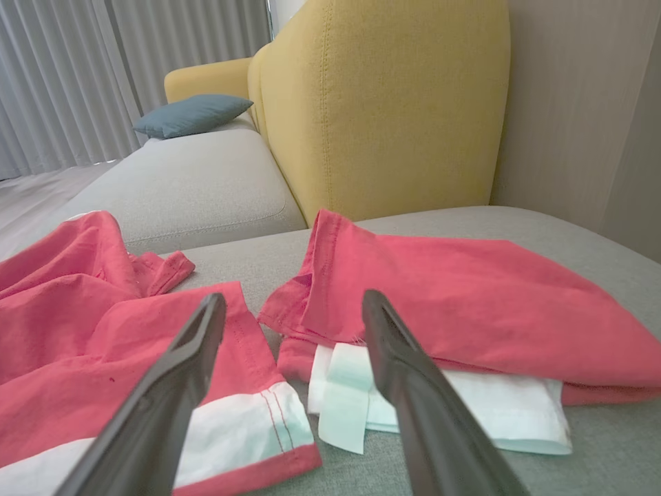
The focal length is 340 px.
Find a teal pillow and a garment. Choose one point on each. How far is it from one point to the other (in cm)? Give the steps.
Teal pillow: pixel (186, 118), depth ≈ 151.9 cm
Garment: pixel (504, 314), depth ≈ 19.1 cm
Gap in the image plane ≈ 93.4 cm
Depth gap = 151.9 − 19.1 = 132.8 cm
Distance = √(gap in the image plane² + depth gap²) = √(93.4² + 132.8²) = 162.4 cm
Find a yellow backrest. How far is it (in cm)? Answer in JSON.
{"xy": [379, 76], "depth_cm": 45.2}
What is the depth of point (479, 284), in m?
0.211
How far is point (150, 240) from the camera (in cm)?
58.3
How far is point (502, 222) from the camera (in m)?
0.387
